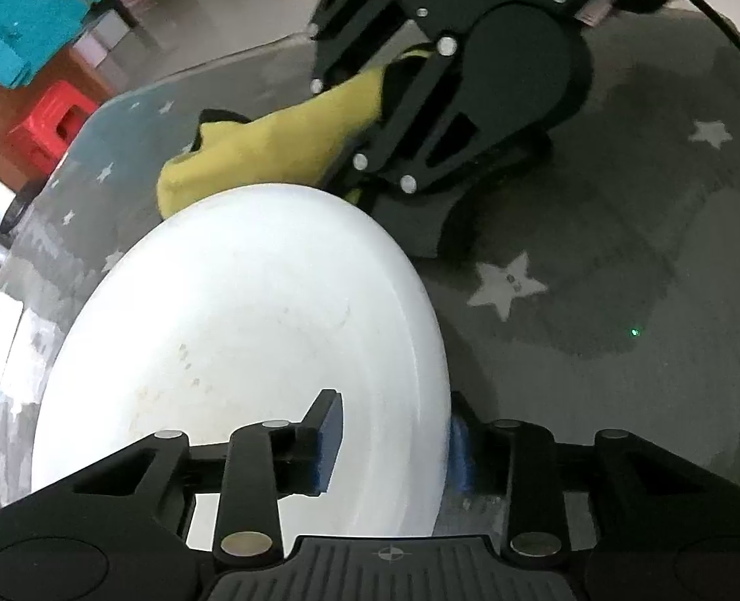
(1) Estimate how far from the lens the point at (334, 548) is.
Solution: 6.3 cm
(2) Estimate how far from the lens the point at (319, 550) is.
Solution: 6.2 cm
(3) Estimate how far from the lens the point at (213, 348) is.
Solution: 19.8 cm
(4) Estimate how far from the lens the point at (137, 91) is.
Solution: 46.8 cm
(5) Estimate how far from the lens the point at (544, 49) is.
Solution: 12.4 cm
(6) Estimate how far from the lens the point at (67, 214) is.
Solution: 39.5 cm
